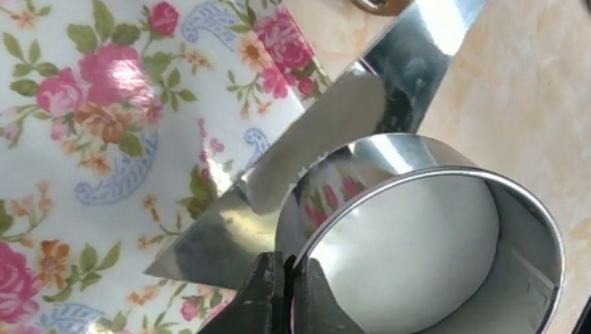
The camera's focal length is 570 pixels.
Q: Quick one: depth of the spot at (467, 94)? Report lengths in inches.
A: 13.1 in from the camera.
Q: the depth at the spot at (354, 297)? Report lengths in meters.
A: About 0.155 m from the camera.
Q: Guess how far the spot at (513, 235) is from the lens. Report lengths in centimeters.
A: Its depth is about 15.0 cm.
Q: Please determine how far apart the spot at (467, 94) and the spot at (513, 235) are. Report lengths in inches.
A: The distance is about 7.8 in.
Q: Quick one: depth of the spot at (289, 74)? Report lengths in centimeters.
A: Roughly 26.0 cm from the viewpoint.
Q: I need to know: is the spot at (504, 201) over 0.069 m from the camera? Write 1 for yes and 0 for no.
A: 1
